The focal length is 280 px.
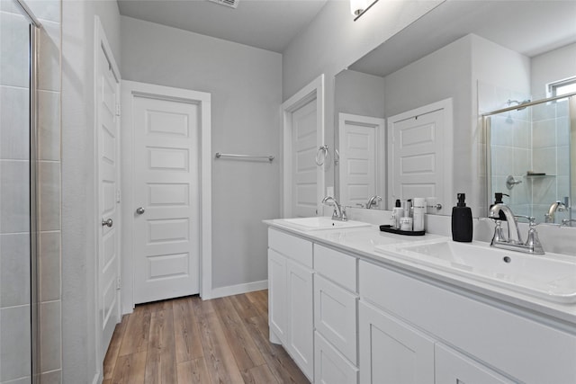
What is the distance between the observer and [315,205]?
2598 millimetres

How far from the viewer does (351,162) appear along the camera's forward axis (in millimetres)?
1970

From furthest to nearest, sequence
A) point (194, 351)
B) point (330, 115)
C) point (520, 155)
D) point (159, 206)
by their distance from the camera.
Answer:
point (159, 206) > point (330, 115) > point (194, 351) > point (520, 155)

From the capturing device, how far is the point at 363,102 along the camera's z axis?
185cm

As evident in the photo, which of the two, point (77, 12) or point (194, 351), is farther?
point (194, 351)

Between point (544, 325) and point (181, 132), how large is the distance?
280cm

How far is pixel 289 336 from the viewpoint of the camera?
1.65 m

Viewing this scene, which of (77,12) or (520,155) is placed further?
(77,12)

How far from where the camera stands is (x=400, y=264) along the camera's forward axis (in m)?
0.89

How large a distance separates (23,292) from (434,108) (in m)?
2.00

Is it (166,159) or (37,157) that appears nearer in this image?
(37,157)

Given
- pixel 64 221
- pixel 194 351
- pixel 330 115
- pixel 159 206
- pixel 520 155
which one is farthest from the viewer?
pixel 159 206

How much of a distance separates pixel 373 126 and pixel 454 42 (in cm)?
60

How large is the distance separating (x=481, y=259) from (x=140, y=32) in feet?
9.94

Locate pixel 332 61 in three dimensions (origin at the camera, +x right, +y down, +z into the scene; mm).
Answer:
(352, -1032, 2205)

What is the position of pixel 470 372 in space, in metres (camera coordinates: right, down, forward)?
(0.45, 0.45, 0.70)

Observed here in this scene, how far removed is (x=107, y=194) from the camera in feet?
6.29

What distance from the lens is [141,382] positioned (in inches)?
62.0

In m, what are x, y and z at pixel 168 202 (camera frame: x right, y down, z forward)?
(-1.14, 0.10, 2.67)

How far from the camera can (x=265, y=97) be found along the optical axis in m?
3.04

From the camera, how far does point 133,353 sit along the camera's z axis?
6.04 ft

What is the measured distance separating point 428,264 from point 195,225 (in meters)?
2.39

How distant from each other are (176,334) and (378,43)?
96.0 inches
